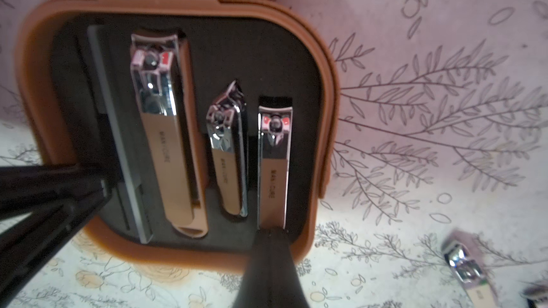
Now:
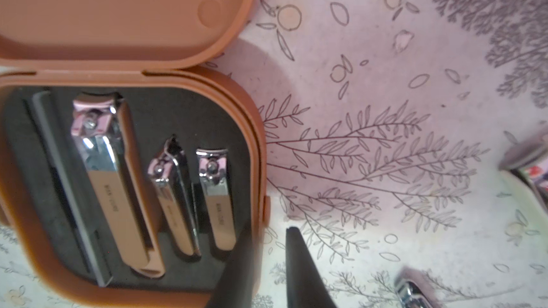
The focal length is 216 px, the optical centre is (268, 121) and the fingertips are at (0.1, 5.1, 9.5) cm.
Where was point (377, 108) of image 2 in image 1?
[449, 49]
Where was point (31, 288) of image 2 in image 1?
[63, 248]
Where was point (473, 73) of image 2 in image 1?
out of view
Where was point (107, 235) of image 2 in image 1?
[152, 190]
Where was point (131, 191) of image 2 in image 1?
[186, 140]
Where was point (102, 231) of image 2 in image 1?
[146, 186]
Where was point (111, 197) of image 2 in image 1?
[165, 145]
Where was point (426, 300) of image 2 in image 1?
[477, 263]
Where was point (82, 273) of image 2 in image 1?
[122, 230]
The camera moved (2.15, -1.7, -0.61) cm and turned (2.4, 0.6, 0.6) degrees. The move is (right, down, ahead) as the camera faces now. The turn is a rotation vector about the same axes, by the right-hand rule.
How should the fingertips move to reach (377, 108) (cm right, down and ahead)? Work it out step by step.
In image 1: (449, 49)
Lens distortion: small
With the camera's turn undone = (449, 49) rotated by (-2.4, -0.6, -0.6) degrees = (442, 58)
Parallax in x = 442 - 377 = 65 px
Pixels from centre = 442 - 268 = 174 px
Depth = (focal length * move right - pixels from centre * move ahead) / parallax = (216 * 2.15 - 174 * (-0.61)) / 65 = (464.4 - (-106.14)) / 65 = 570.54 / 65 = 8.8 cm
Right of the camera = (x - centre x) * depth / focal length = (377 - 268) * 8.8 / 216 = 4.4 cm
Down from the camera = (y - centre y) * depth / focal length = (108 - 121) * 8.8 / 216 = -0.5 cm
Offset = (right, down, depth) - fingertips = (4.4, -0.5, 8.8) - (0.1, 5.1, 9.5) = (4.3, -5.6, -0.7) cm
Between the fingers? no
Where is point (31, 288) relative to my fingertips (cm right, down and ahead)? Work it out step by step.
In image 1: (63, 248)
Lens distortion: small
With the camera's turn undone = (63, 248) rotated by (-2.4, -0.6, -0.6) degrees = (55, 264)
Parallax in x = 55 - 31 = 24 px
Pixels from centre = 55 - 268 = -213 px
Depth = (focal length * move right - pixels from centre * move ahead) / parallax = (216 * 2.15 - (-213) * (-0.61)) / 24 = (464.4 - 129.93) / 24 = 334.47 / 24 = 13.9 cm
Right of the camera: about -15.4 cm
Down from the camera: about 10.1 cm
Offset = (right, down, depth) - fingertips = (-15.4, 10.1, 13.9) - (0.1, 5.1, 9.5) = (-15.5, 5.0, 4.4) cm
Between the fingers? no
